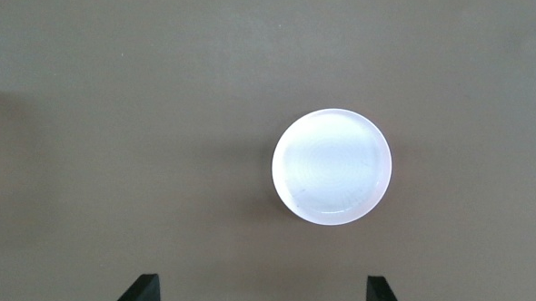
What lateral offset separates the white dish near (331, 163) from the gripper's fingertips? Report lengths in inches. 3.1 inches right.
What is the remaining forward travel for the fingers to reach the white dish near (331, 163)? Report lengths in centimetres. 39.8 centimetres.
